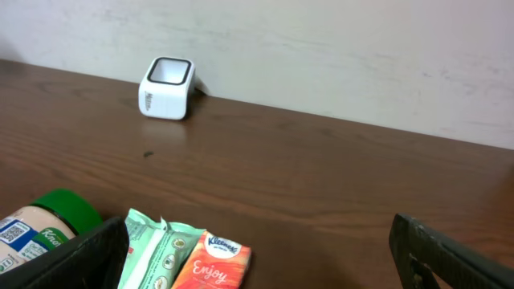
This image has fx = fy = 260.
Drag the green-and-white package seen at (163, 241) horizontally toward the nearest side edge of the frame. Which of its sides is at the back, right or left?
Right.
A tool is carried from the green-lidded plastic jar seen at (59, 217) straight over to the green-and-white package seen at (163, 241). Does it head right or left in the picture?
Right.
